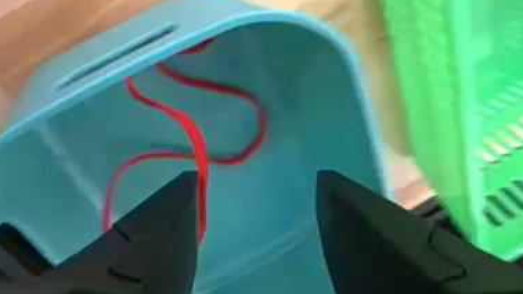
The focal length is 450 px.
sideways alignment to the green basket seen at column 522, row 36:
5.1 in to the right.
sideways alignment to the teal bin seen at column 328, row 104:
0.9 in to the right.
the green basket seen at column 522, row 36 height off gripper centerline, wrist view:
0.6 in up.
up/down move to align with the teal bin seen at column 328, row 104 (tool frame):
0.3 in up.
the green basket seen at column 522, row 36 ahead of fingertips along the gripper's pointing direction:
4.4 in.
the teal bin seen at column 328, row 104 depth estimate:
5.5 in.
